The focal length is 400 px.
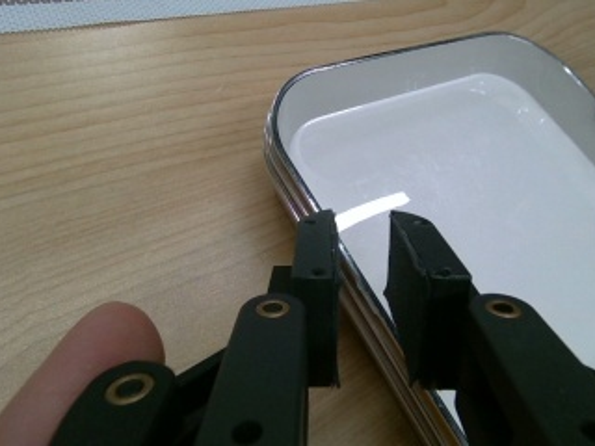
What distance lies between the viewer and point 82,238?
12.2 cm

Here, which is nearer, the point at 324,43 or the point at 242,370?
the point at 242,370

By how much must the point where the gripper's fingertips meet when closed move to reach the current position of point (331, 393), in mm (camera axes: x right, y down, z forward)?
(-8, 43, 6)

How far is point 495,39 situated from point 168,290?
17.5 cm

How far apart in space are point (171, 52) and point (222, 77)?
2.2cm

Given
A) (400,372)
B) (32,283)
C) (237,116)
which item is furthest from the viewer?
(237,116)

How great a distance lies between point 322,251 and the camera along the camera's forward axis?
8.0 centimetres

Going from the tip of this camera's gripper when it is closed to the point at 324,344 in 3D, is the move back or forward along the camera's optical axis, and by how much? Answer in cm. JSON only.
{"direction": "back", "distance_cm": 3.6}

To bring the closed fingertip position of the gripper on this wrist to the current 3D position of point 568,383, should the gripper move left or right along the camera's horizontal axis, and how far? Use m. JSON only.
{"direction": "right", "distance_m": 0.016}

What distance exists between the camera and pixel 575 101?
0.178 metres

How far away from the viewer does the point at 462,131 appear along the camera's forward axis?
179 millimetres

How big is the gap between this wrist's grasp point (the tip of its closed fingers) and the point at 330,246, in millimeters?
32

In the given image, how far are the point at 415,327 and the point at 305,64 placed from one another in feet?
0.474

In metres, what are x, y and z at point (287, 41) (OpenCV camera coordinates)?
(-0.004, -0.085, 0.190)

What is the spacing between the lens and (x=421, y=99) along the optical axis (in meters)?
0.182

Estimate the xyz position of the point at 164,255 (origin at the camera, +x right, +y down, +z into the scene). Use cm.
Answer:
(-4.0, 1.0, 12.5)

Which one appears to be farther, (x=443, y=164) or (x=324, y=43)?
(x=324, y=43)

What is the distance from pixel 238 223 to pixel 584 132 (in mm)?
168

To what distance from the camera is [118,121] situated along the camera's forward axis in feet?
0.474

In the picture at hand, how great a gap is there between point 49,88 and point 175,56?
0.156 ft

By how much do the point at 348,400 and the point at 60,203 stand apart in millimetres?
104

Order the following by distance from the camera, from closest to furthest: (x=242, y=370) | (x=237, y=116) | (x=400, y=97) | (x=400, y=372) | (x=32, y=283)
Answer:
(x=242, y=370) < (x=400, y=372) < (x=32, y=283) < (x=237, y=116) < (x=400, y=97)

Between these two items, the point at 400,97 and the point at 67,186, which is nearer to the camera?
the point at 67,186

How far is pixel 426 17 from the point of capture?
237mm

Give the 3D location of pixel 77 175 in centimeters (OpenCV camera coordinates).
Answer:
(-6.9, -1.5, 13.1)

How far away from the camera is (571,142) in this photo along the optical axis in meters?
0.188

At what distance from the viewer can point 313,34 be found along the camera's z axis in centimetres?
19.8
